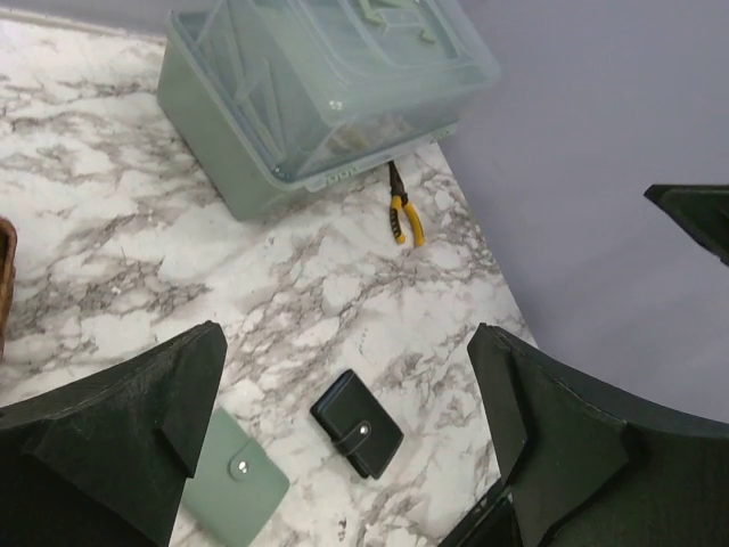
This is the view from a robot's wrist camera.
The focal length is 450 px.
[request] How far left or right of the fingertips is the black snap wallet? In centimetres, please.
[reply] right by 0.4 centimetres
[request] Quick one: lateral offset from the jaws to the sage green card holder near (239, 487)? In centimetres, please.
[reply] left by 10.9 centimetres
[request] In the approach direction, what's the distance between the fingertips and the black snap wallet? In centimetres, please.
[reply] ~10.4 centimetres
